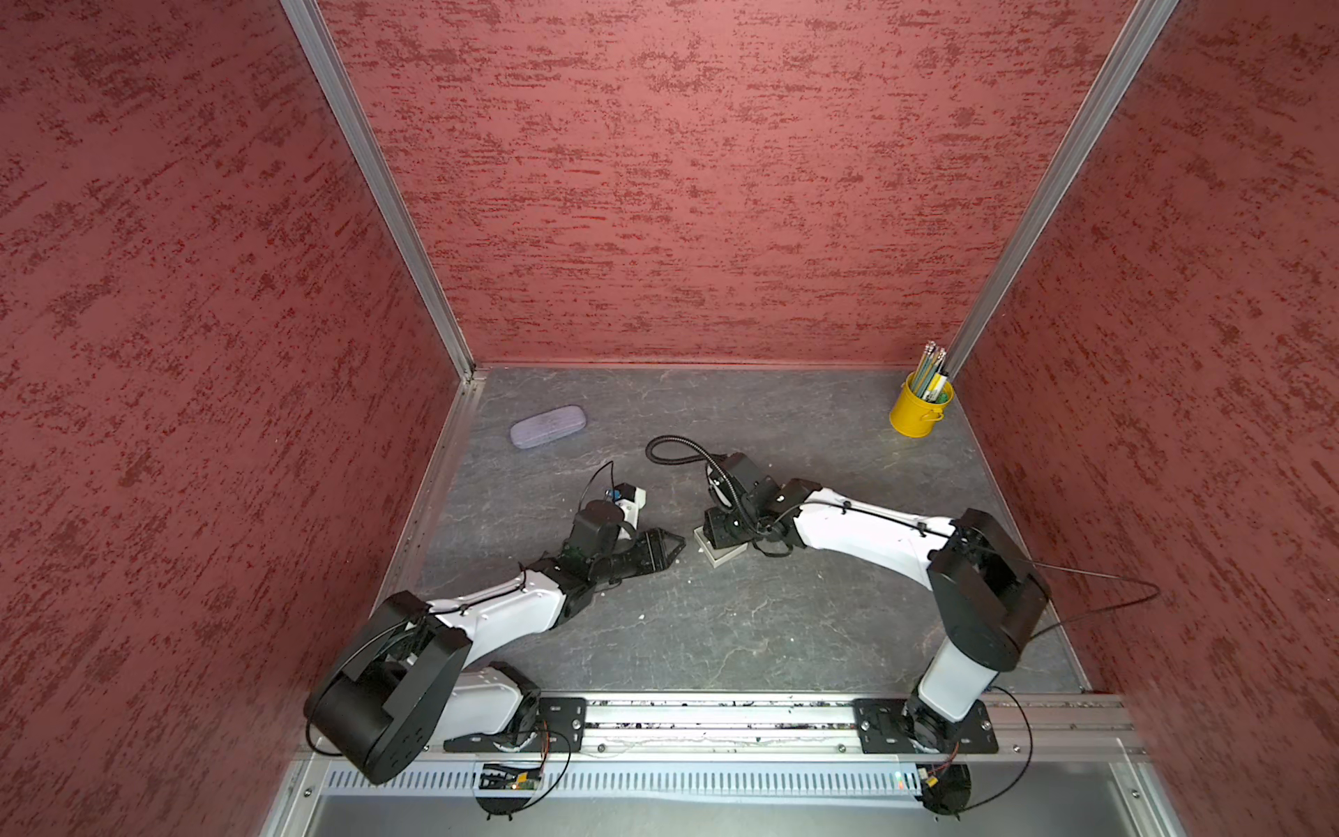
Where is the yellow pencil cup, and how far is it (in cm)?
(909, 415), 105.5 cm
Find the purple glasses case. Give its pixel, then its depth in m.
(544, 426), 1.078 m
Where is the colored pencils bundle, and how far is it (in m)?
(929, 383), 1.052 m
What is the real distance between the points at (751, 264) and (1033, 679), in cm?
87.6
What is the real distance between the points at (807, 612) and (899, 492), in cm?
32.8
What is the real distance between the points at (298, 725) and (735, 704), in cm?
64.6
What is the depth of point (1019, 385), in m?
1.02
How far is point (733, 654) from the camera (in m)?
0.82
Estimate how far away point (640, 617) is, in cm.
86.1
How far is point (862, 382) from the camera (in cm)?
121.6
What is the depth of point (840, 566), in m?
0.92
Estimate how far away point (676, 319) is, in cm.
114.7
